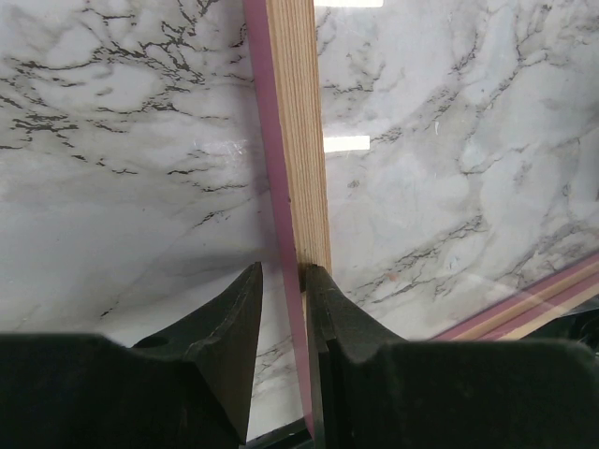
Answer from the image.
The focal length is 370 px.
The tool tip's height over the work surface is seventeen millimetres.
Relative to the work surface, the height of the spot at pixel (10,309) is zero millimetres.
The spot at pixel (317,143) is nineteen millimetres above the work surface.
